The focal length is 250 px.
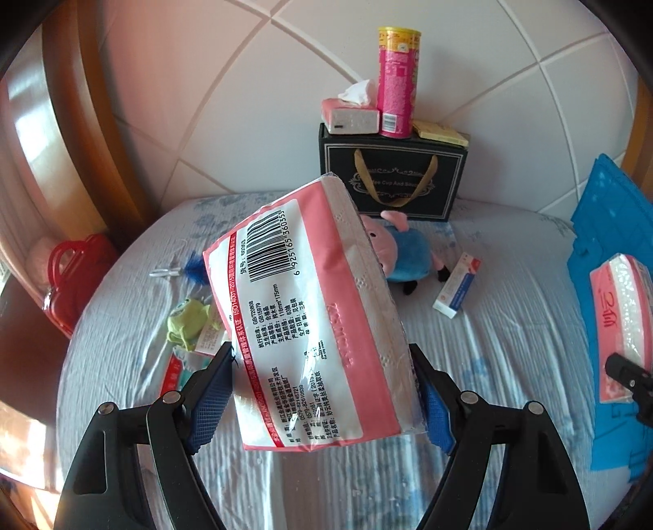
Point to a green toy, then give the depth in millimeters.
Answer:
[185,321], 323 millimeters

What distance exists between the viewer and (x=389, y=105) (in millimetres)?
335

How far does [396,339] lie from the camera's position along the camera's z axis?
0.09 m

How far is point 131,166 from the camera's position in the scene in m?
0.49

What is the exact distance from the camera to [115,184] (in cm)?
46.9

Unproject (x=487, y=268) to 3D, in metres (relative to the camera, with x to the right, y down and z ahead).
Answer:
(0.327, -0.020, 0.421)

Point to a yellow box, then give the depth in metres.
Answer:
[440,133], 0.384 metres

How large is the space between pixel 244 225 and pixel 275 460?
0.926 feet

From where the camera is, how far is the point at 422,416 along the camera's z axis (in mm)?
79

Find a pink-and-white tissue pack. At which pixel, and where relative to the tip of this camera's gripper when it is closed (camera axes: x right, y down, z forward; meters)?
(306, 314), offset (-0.005, -0.022, -0.038)

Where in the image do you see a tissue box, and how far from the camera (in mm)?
(351, 114), 351 mm

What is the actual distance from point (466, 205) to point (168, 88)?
2.621ft

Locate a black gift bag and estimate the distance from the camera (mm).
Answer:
[391, 183], 445 mm

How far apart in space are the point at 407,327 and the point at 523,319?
0.772 feet

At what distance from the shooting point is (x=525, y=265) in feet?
1.39

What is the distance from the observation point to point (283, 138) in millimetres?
509

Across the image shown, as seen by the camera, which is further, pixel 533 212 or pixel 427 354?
pixel 533 212

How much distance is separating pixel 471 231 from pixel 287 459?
1.820 feet

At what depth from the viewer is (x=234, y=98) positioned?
1.405 ft

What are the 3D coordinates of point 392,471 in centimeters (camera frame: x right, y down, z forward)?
(8.6, 23.6, 23.2)

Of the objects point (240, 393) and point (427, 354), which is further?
point (427, 354)

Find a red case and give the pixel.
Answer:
(71, 272)
